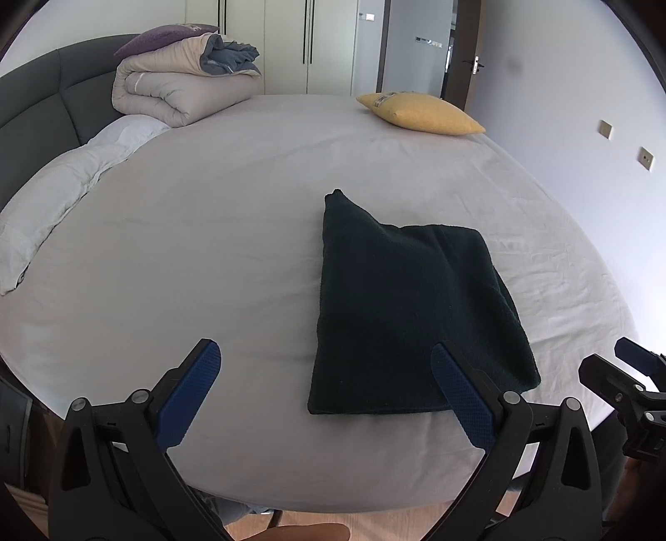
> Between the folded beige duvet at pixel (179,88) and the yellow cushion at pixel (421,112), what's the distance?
93.4 cm
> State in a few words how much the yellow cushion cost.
Can't tell from the photo
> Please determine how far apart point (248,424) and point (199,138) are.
87.7 cm
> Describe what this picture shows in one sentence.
Black grippers with blue pads reach over a bed with a light sheet, where a dark green cloth lies in front of a yellow cushion, a white pillow and folded bedding.
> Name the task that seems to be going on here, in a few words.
Folding or spreading a dark cloth
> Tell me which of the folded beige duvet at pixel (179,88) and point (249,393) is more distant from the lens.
the folded beige duvet at pixel (179,88)
